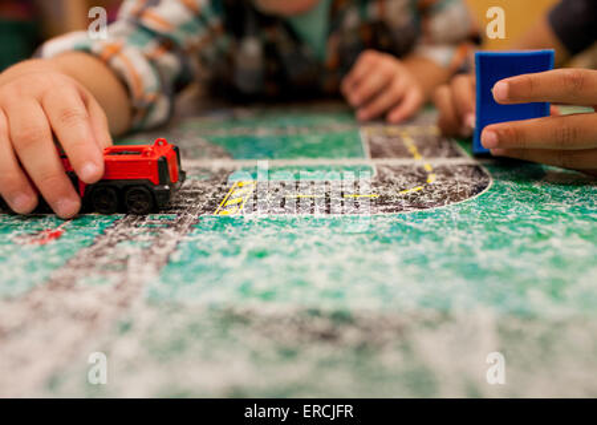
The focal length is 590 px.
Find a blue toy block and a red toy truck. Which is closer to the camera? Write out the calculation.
Blue toy block: pixel (500, 72), depth ≈ 36.3 cm
Red toy truck: pixel (133, 178), depth ≈ 31.2 cm
Comparison: 31.2 < 36.3
Closer to the camera: red toy truck
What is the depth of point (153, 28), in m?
0.54
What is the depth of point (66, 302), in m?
0.24
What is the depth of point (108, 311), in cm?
23.5
